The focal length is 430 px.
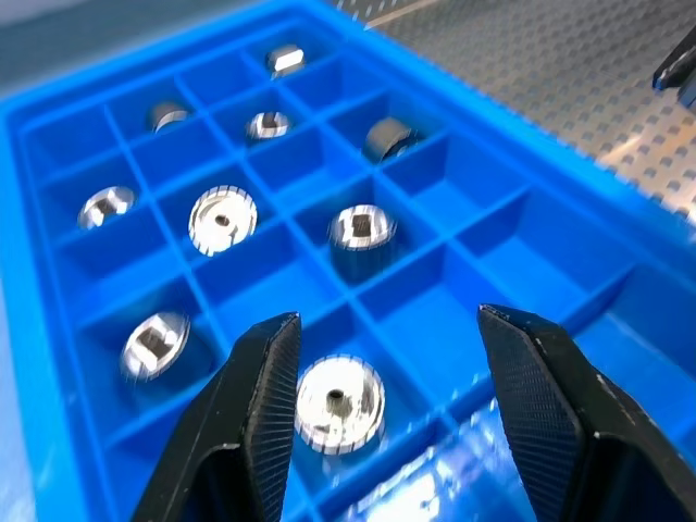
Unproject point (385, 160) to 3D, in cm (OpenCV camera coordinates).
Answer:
(2.1, -5.8, 23.7)

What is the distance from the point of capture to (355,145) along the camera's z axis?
27.0 cm

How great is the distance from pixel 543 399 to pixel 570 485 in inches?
0.52

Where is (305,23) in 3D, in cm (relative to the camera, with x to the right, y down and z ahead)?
(-3.3, -18.9, 33.0)

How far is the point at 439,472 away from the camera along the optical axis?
158 millimetres

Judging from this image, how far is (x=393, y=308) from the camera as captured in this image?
7.96 inches

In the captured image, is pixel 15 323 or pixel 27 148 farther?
pixel 27 148

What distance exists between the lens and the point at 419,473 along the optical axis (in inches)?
6.26

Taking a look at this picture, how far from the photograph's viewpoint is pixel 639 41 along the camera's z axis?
13.39 inches

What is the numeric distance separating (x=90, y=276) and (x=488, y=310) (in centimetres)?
20.8

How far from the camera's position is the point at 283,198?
10.06 inches

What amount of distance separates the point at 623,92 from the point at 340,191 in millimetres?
239

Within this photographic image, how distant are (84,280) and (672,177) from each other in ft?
1.10

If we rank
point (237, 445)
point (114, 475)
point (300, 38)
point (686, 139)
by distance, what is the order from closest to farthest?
point (237, 445) < point (114, 475) < point (686, 139) < point (300, 38)

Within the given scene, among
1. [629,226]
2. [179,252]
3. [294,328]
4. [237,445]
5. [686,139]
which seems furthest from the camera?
[686,139]

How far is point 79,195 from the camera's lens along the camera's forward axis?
0.803ft

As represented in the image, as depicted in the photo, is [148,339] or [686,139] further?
[686,139]

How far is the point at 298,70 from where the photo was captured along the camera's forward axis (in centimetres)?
29.1

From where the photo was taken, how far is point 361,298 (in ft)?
0.61

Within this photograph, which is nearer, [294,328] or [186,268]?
[294,328]

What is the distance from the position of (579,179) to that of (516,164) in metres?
0.03

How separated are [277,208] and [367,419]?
0.12m

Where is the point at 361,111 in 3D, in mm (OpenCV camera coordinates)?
(9, -95, 263)
